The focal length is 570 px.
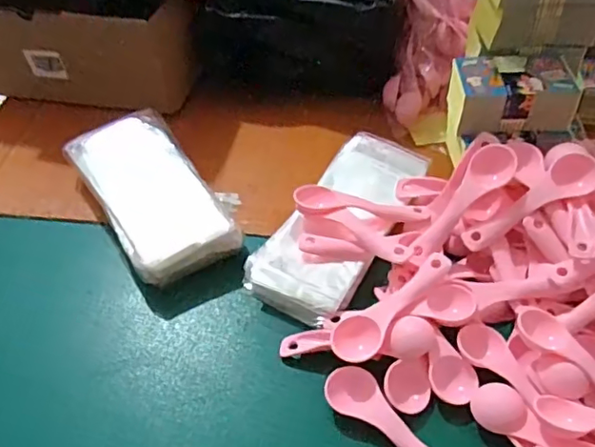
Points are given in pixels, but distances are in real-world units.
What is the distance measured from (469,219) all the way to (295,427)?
219 millimetres

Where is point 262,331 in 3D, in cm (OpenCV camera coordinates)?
(-2.7, 8.8, 45.5)

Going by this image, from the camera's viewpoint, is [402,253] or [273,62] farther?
[273,62]

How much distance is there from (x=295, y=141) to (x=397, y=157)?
12.1 centimetres

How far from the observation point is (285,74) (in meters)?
0.619

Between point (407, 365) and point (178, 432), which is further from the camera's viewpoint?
point (178, 432)

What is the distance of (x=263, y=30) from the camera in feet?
1.977

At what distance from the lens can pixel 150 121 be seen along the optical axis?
1.836 ft

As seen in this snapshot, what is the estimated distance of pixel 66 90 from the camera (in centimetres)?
62.0

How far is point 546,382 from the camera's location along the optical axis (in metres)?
0.370

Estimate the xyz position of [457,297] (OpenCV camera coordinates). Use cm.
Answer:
(12.3, 5.7, 42.2)

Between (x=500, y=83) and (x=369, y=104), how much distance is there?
0.173 metres

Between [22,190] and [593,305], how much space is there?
0.505 metres

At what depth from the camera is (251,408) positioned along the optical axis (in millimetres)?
447

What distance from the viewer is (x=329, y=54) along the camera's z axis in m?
0.606

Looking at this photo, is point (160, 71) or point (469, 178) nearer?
point (469, 178)

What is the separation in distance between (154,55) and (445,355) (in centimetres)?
39.7

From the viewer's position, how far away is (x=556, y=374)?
1.211 ft

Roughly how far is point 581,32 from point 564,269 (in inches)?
8.58

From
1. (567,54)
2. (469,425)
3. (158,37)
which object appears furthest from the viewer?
(158,37)

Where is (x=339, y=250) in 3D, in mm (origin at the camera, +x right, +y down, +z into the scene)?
(34, 22, 449)

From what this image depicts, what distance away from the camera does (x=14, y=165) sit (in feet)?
1.909

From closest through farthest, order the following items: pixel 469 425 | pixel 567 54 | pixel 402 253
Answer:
pixel 469 425 < pixel 402 253 < pixel 567 54
